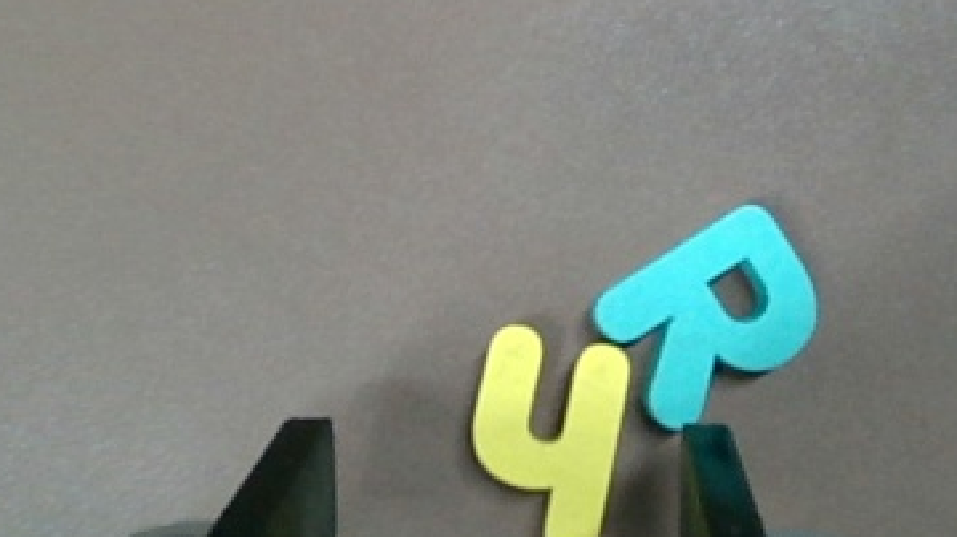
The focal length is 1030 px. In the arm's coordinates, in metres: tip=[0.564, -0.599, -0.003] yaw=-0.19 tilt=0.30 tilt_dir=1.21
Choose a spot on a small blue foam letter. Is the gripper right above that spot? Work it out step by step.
Small blue foam letter: pixel (671, 291)
Where the gripper would land: (505, 500)
Offset right in the image ≈ 0.027 m
Offset up in the image ≈ 0.034 m
Image right, in the arm's axes = (cos(yaw), sin(yaw)) = (cos(-0.19), sin(-0.19)) = (0.982, -0.189)
Image up, in the arm's axes = (-sin(yaw), cos(yaw)) = (0.189, 0.982)
Move = offset right × image right + offset up × image up = 0.027 × (0.982, -0.189) + 0.034 × (0.189, 0.982) = (0.033, 0.028) m
Target = tip + move = (0.564, -0.599) + (0.033, 0.028) = (0.597, -0.571) m
Distance to move = √(0.033² + 0.028²) = 0.043 m
Lined up (within 0.02 m)? 0.043 ≥ 0.02, so no
